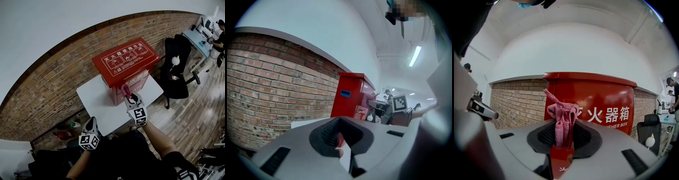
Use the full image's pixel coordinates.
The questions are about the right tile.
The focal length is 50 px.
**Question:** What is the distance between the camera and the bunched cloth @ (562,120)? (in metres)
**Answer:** 0.084m.

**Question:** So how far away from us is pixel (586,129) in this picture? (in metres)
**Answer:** 0.059m.

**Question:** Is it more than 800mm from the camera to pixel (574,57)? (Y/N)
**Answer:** N.

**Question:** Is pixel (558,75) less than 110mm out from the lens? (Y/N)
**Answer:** N.

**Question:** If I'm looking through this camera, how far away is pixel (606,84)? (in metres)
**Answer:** 0.136m.

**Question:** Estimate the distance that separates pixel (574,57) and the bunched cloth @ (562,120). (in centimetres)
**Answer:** 59.3cm.

